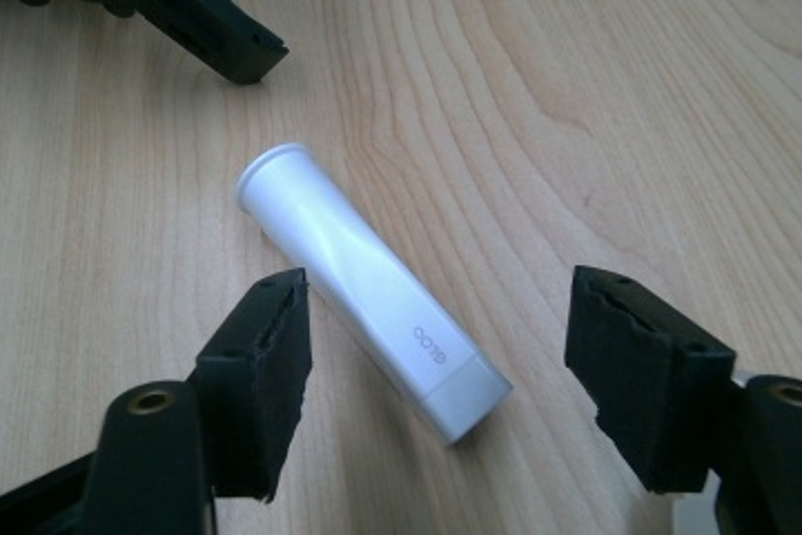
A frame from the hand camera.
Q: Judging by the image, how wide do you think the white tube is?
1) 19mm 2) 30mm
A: 1)
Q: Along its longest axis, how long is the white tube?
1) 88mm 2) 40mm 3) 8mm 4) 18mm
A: 1)
